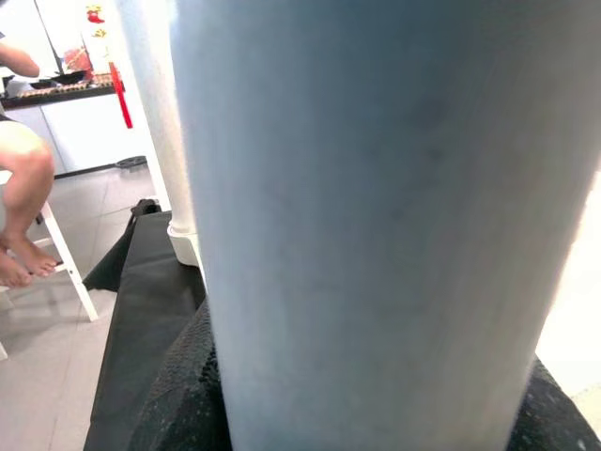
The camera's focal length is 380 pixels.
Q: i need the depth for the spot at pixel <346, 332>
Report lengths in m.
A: 0.052 meters.
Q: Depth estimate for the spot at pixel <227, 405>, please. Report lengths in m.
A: 0.066 meters.
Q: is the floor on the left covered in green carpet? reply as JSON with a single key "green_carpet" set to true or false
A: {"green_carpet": false}
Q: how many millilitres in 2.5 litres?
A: 2.5 litres is 2500 millilitres.
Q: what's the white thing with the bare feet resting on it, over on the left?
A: a white stool or high chair
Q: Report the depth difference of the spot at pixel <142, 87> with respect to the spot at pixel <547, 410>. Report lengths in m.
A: 0.282 meters.
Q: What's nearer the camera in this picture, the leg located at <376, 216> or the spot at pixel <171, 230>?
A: The leg located at <376, 216>.
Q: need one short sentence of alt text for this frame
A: A large smooth grey surface fills the middle of the view, with a tiled room and a seated person's bare legs behind it on the left.
